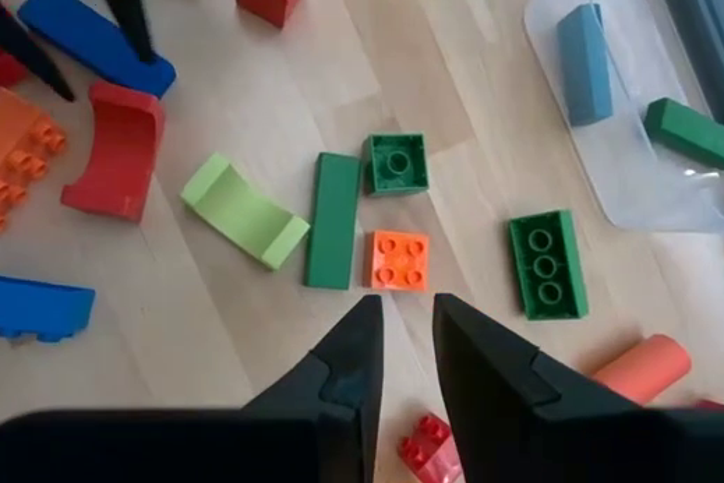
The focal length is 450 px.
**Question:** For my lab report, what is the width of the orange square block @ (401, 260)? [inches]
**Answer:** Around 1.4 in across.

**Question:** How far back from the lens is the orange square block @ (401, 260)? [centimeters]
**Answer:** The depth is 25.2 cm.

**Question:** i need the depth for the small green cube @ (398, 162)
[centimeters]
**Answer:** It's roughly 26.1 cm from the lens.

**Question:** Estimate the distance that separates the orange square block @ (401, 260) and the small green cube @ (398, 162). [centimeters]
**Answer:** Approximately 5.7 cm.

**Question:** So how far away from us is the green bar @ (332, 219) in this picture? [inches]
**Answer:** Somewhere near 9.8 in.

